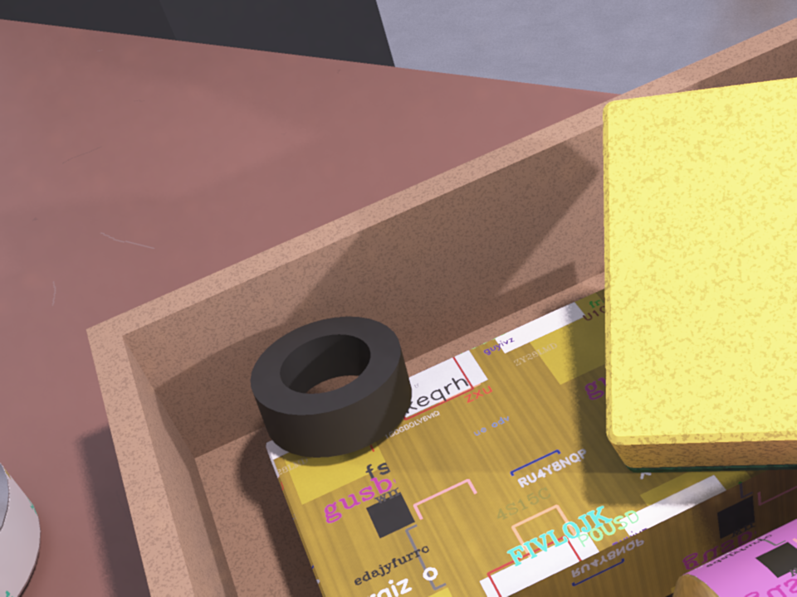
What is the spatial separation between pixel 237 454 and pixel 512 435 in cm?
12.8

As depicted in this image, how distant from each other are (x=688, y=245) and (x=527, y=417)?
0.270ft

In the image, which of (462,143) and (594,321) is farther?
(462,143)

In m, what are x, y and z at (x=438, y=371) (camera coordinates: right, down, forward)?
(0.014, 0.026, 0.403)

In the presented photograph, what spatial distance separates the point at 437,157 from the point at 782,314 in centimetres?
27.0

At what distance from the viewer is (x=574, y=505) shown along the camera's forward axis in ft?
1.138

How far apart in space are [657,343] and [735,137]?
0.068m

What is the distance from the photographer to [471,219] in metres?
0.430

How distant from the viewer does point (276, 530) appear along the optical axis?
0.419 meters

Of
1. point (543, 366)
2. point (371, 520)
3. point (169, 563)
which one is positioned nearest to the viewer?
point (169, 563)

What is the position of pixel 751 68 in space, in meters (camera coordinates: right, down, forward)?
(0.134, -0.088, 0.434)

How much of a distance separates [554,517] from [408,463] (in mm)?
55

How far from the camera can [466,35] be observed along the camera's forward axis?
7.769ft

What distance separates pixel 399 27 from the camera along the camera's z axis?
2454 mm

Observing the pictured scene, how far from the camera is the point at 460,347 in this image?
1.514 feet

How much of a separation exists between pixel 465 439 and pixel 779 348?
110 mm

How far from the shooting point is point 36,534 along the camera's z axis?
1.439 ft

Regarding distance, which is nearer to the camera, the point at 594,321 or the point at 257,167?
the point at 594,321

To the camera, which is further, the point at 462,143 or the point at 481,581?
the point at 462,143

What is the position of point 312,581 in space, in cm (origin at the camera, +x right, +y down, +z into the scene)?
(-3.0, 9.9, 39.9)

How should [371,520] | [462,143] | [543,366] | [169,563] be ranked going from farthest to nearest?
[462,143] → [543,366] → [371,520] → [169,563]

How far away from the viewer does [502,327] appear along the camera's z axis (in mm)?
464

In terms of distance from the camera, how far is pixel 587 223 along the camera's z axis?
1.485ft
